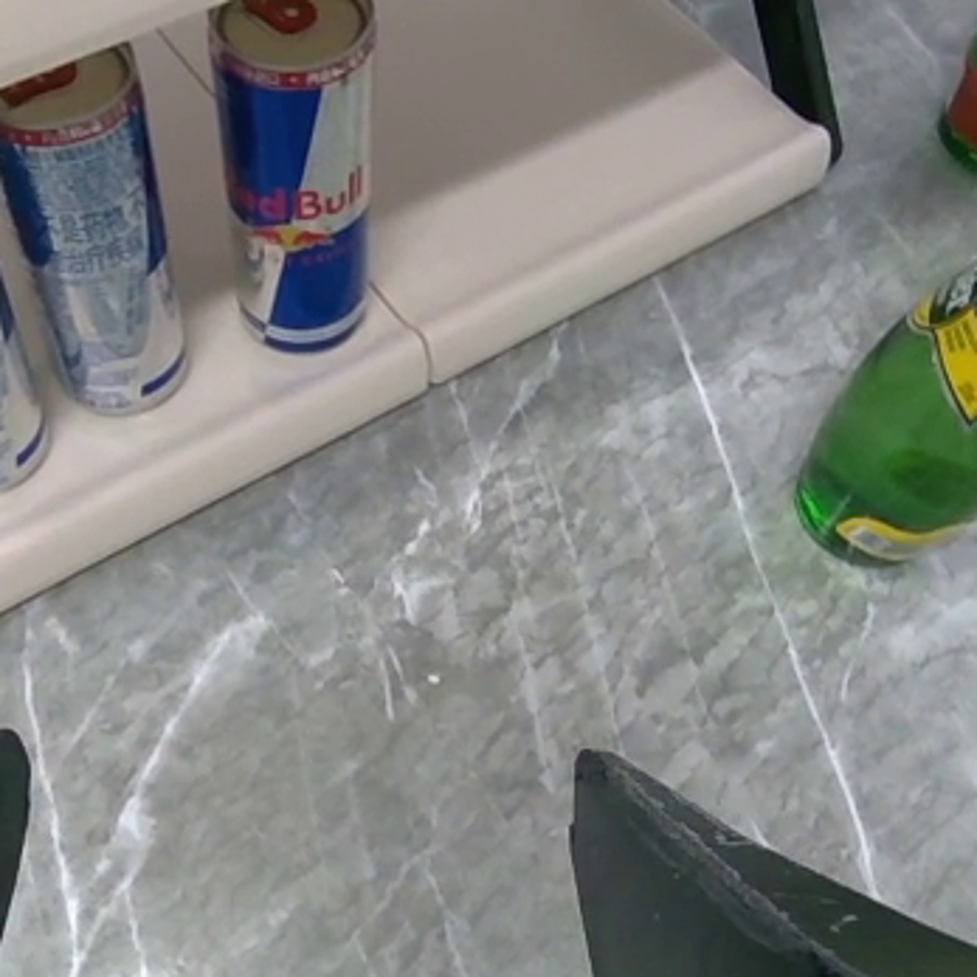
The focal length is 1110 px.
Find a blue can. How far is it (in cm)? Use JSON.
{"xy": [291, 43], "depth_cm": 33.3}
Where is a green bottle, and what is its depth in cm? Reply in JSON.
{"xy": [967, 387], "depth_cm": 34.8}
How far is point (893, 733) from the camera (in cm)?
41.1
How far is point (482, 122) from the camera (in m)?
0.507
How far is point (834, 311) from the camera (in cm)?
49.7
